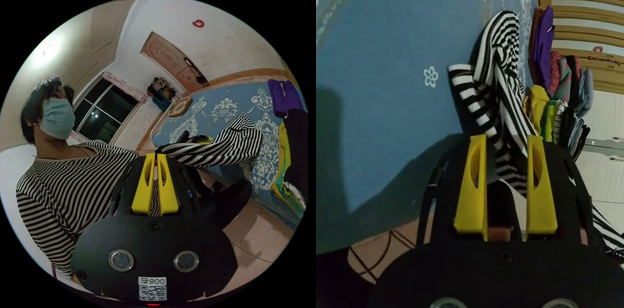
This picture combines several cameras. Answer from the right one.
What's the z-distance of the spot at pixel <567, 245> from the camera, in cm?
4.5 cm

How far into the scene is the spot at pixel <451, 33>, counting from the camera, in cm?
17.0 cm

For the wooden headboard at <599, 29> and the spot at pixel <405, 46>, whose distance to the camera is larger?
The wooden headboard at <599, 29>

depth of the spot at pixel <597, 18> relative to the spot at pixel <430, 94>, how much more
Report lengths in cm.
76.5 cm

